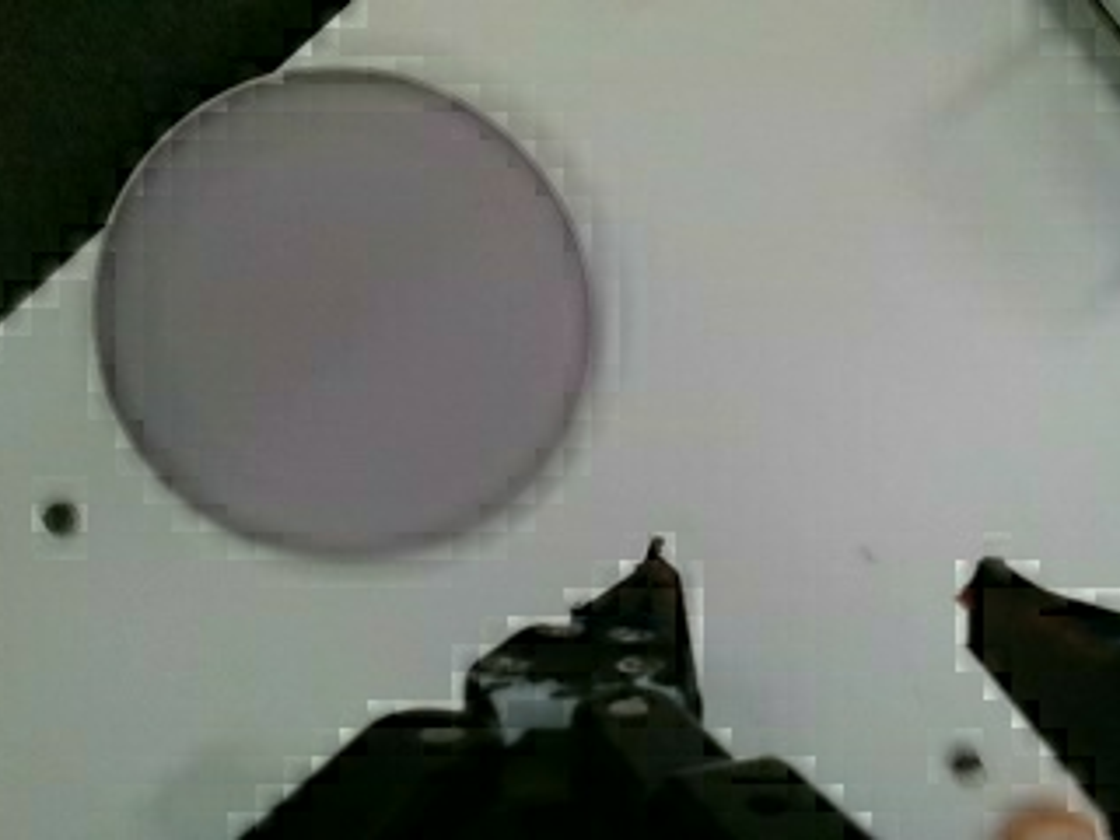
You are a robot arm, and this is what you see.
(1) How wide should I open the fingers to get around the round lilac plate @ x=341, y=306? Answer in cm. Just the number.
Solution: 23.0
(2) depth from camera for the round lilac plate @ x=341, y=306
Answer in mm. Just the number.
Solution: 500
